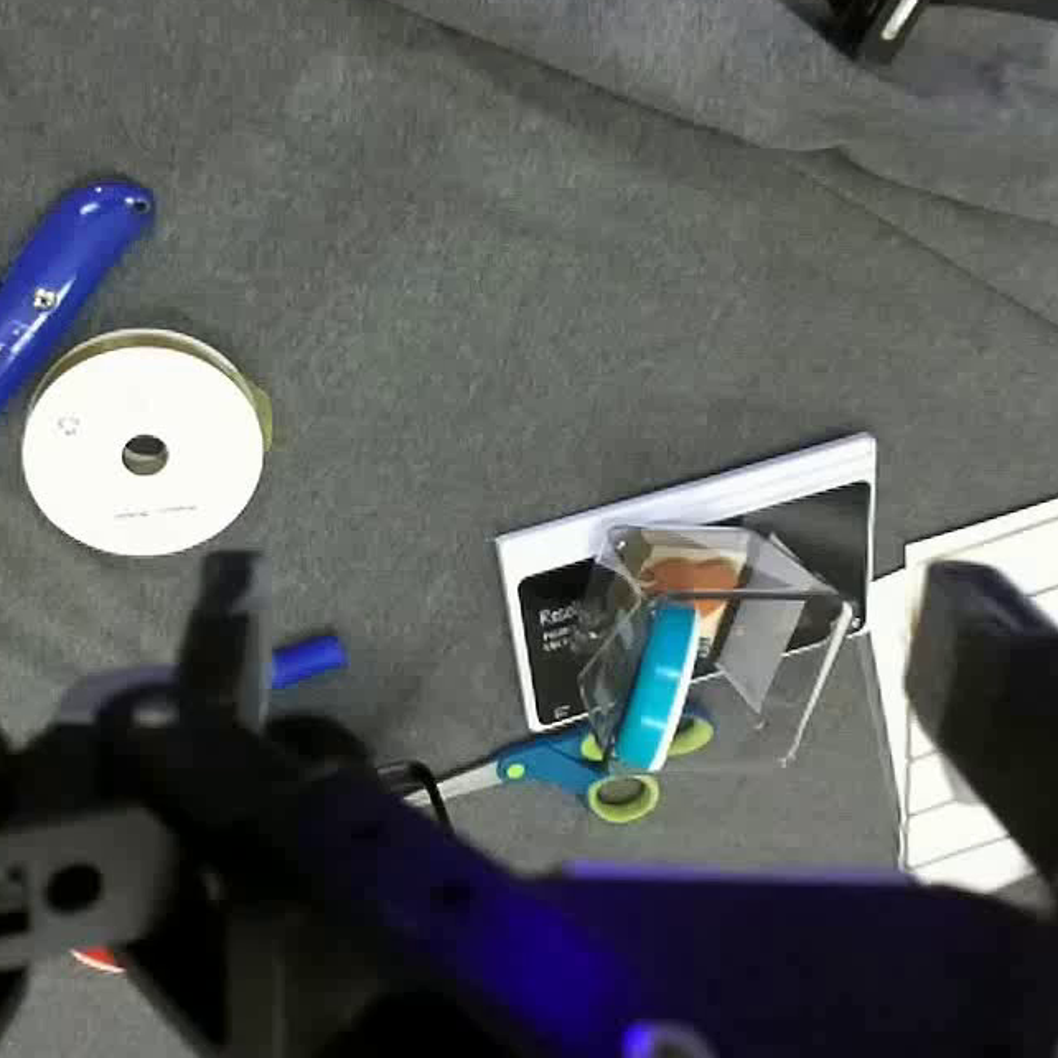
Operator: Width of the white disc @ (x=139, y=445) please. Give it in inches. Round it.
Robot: Around 4 inches, I'd say.
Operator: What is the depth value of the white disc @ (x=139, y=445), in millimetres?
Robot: Approximately 521 millimetres.
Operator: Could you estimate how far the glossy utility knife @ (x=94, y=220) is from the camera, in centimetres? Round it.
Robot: I'd say 47 centimetres.
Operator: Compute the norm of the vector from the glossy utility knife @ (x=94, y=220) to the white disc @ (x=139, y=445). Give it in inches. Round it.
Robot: Best guess: 4 inches.
